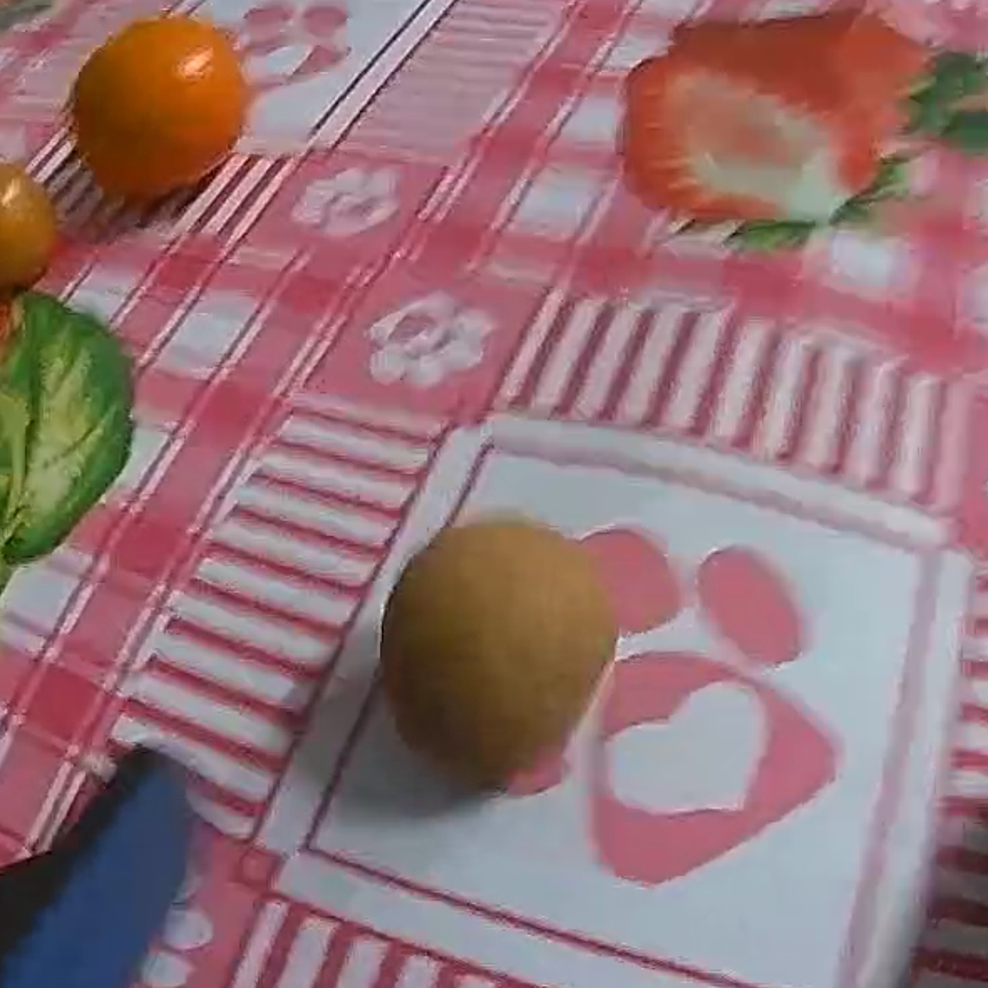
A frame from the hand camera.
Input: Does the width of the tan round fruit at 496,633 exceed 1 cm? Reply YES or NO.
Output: YES.
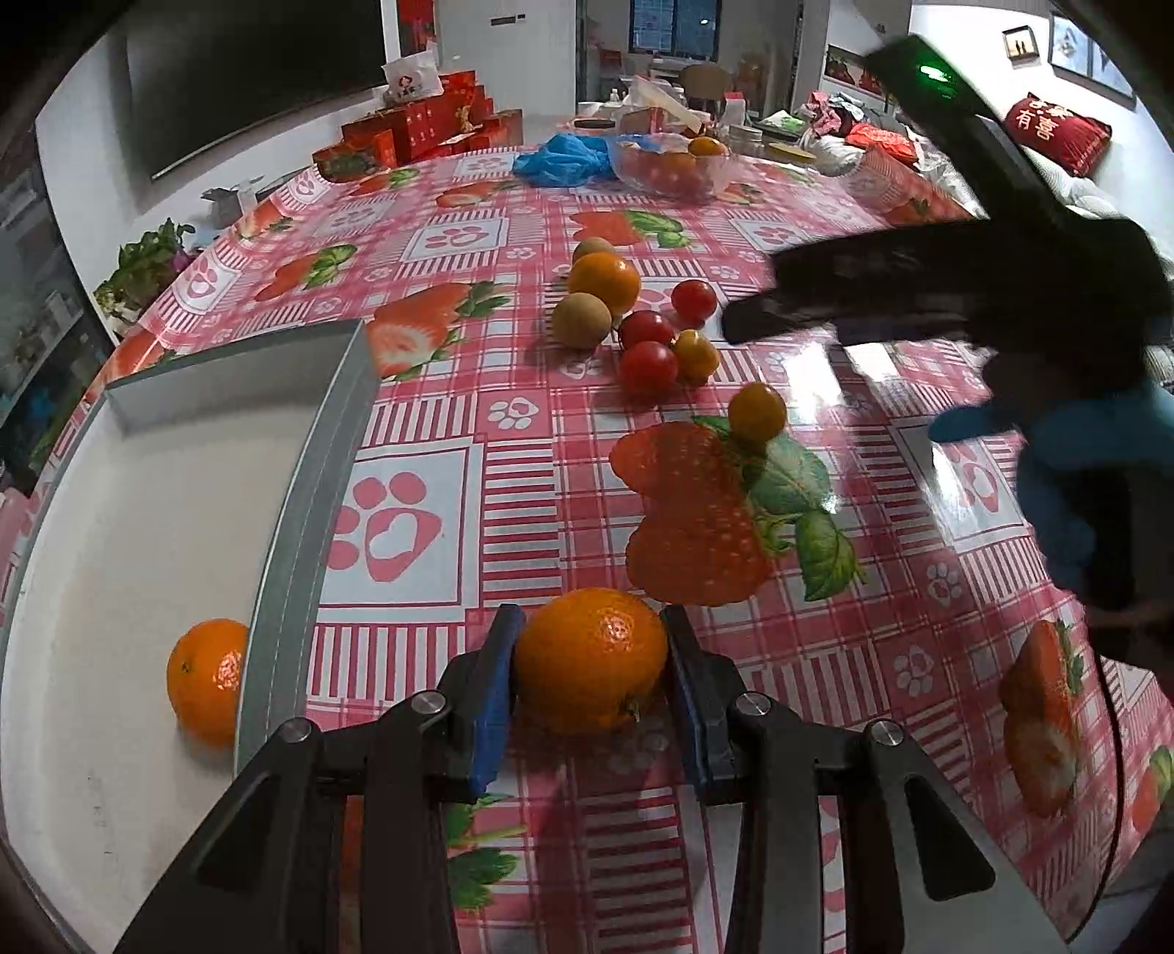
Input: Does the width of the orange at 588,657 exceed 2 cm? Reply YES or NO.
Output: YES.
